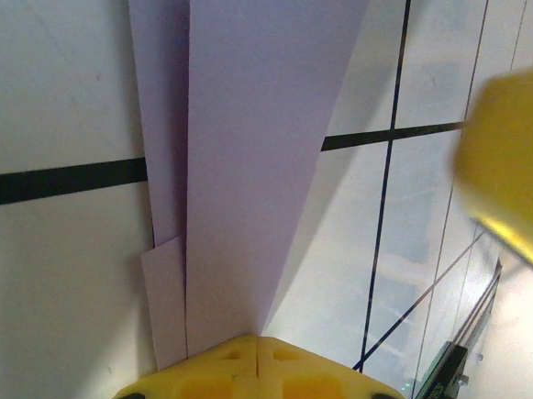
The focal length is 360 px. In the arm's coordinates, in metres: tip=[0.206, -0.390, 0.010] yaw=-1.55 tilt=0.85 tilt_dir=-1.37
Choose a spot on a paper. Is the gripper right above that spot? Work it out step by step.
Paper: at (269, 60)
Going straight down, the gripper lands at: (243, 349)
Error right in the image ~ 0.006 m
Error up in the image ~ 0.070 m
Image right, in the arm's axes = (cos(yaw), sin(yaw)) = (cos(-1.55), sin(-1.55)) = (0.021, -1.000)
Image up, in the arm's axes = (-sin(yaw), cos(yaw)) = (1.000, 0.021)
Move = error right * image right + error up * image up = 0.006 * (0.021, -1.000) + 0.070 * (1.000, 0.021) = (0.070, -0.005) m
New position = tip + move = (0.206, -0.390) + (0.070, -0.005) = (0.276, -0.395) m
Distance to move = sqrt(0.070**2 + (-0.005)**2) = 0.070 m
Lined up (within 0.02 m)? 0.070 >= 0.02, so no
